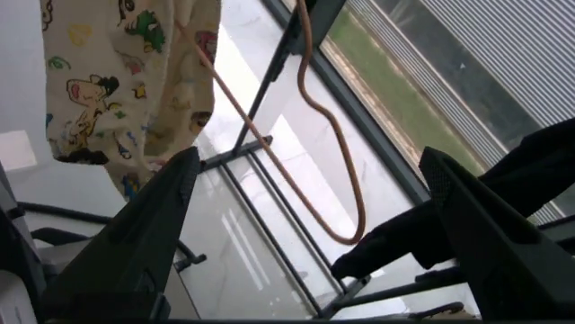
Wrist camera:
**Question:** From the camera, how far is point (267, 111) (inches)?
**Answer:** 47.4 in

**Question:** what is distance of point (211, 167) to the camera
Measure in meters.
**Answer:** 1.015 m

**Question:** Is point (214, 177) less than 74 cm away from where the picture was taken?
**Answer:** no

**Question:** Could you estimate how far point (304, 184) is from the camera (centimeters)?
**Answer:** 110.8 cm

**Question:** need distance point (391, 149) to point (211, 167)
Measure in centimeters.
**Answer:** 77.5 cm

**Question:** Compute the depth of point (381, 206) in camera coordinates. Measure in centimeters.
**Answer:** 115.9 cm

